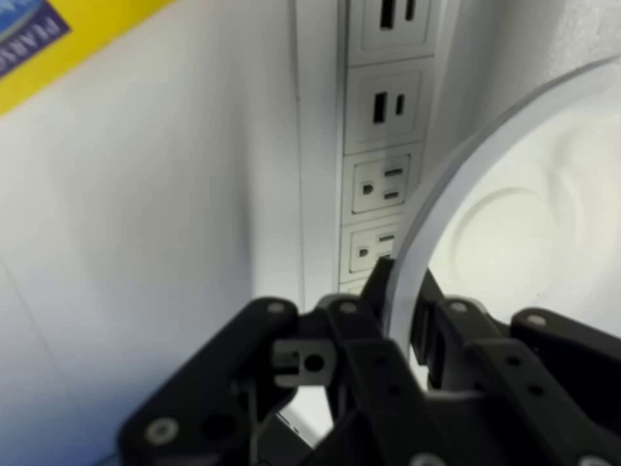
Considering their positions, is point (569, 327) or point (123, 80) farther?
point (123, 80)

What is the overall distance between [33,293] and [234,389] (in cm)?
13.0

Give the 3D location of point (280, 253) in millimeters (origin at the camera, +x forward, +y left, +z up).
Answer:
(217, 14, -9)

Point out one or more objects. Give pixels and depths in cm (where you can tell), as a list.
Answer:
- outlet strip (383,169): 20.9 cm
- bowl (510,227)

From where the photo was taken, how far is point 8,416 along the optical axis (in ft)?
0.719

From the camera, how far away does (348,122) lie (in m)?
0.190

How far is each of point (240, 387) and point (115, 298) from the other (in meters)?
0.122

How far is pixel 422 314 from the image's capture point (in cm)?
14.3

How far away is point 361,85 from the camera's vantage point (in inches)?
7.22

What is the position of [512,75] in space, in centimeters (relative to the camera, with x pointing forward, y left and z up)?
(20.5, -8.7, 6.8)

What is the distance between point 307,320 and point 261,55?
0.096 metres

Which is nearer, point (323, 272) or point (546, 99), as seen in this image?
point (546, 99)

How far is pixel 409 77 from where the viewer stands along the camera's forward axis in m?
0.189

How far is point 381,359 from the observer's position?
0.322ft

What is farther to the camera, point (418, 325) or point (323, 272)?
point (323, 272)

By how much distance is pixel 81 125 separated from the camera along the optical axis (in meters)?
0.158

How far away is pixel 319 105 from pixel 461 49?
2.43 inches

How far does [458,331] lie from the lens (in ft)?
0.387
